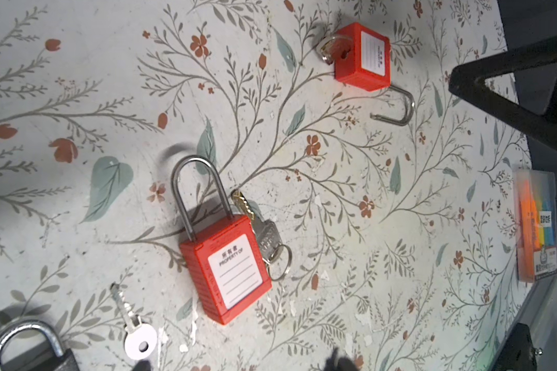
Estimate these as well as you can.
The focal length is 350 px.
**Is the 6 cm opening of the gripper too small for the red padlock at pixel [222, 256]? Return a boolean.**
False

**Could you work out how the red padlock at pixel [222, 256] must move to reach the small silver key at pixel [266, 232], in terms of the camera's left/right, up/down and forward/back?**
2.7 cm to the right, 0.6 cm up and 4.2 cm forward.

